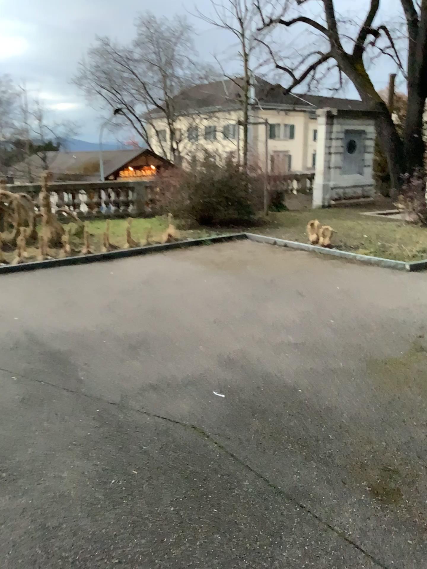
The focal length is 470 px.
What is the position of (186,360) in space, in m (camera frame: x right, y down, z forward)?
(-0.19, 0.62, 3.56)

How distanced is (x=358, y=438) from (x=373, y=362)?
1021 millimetres

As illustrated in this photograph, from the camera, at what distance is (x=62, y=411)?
113 inches

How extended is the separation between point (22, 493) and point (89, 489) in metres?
0.30

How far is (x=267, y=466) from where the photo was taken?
232cm

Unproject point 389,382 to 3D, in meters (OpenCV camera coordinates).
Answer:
(1.17, 0.69, 3.14)

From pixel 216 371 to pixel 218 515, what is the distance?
4.60 feet

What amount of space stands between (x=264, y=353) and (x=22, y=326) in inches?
87.9

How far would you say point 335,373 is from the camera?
130 inches

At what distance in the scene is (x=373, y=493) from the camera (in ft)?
7.00

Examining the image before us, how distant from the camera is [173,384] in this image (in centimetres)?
319

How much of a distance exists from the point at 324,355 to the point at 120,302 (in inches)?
90.5

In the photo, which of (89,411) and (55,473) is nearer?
(55,473)

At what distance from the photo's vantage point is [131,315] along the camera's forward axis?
14.9 feet

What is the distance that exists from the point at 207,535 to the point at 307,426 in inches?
37.2

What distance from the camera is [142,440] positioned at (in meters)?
2.56

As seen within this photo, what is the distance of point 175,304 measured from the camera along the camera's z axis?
484 cm

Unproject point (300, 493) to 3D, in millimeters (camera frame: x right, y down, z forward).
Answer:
(395, 972, 2135)

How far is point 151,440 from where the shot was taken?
256 cm
